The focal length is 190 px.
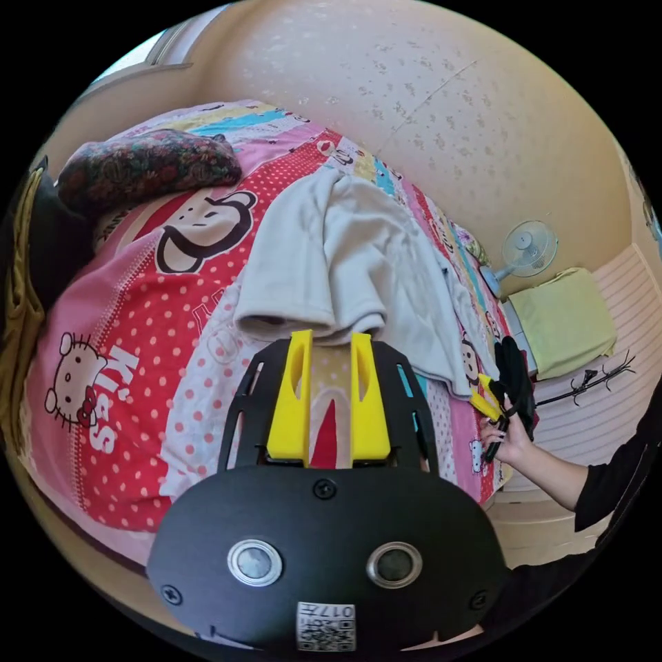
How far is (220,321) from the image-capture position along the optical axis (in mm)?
211

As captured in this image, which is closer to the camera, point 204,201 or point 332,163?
point 204,201

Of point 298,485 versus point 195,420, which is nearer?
point 298,485

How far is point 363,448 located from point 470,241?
186.0 centimetres

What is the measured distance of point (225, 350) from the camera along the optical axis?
202 mm

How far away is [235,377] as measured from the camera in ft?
0.65

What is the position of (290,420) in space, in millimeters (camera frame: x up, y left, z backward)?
(-33, 17, -72)

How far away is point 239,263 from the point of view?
0.25 metres

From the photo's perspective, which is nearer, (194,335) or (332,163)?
(194,335)

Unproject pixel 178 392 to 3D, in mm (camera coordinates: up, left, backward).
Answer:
(-57, 159, -159)

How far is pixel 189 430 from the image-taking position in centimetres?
15.0

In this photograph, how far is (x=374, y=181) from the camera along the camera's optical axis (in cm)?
75.2

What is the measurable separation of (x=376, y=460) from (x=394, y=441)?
10 millimetres

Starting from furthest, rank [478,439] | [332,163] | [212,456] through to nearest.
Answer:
[332,163]
[478,439]
[212,456]

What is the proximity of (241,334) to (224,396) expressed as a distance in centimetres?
7.5

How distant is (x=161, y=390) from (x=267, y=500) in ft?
0.63

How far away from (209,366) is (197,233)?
0.20m

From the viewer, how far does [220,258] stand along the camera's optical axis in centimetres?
23.6

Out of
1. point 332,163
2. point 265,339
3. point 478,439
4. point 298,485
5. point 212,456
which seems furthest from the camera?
point 332,163

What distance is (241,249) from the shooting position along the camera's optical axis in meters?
0.26

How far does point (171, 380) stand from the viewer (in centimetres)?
15.9

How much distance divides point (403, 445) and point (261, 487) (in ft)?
0.17

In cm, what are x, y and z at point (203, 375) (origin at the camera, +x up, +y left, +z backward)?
(-4.0, 13.9, -18.0)
